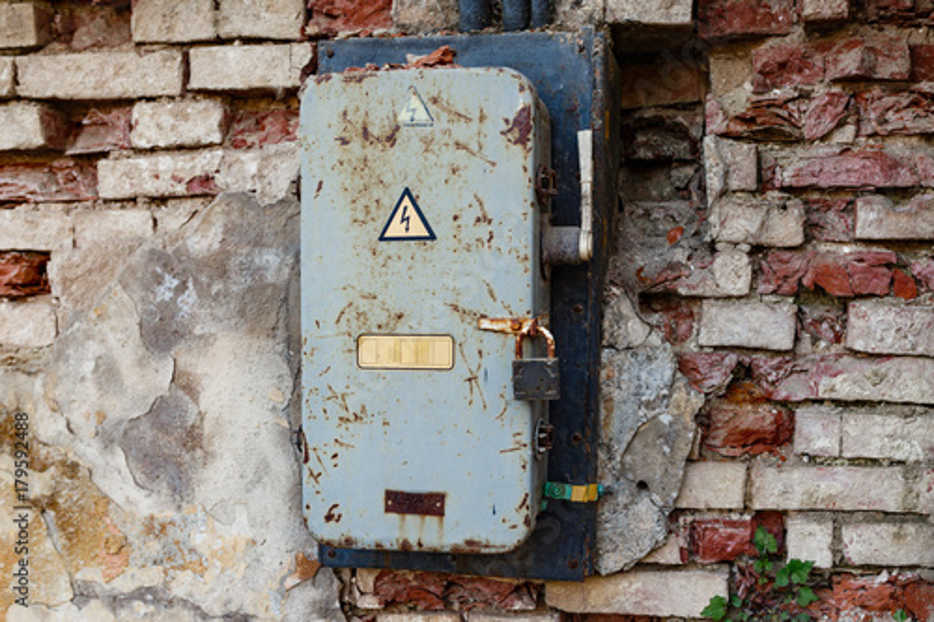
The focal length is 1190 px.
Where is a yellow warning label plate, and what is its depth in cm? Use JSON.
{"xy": [406, 352], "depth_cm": 161.9}
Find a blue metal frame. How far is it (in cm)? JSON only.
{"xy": [574, 288], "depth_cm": 173.1}
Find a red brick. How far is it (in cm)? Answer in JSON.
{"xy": [856, 169], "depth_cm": 175.2}
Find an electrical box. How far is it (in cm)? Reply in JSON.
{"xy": [456, 301], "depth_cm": 160.1}
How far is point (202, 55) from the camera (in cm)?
185.2
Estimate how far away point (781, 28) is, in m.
1.760
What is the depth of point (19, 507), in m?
1.903
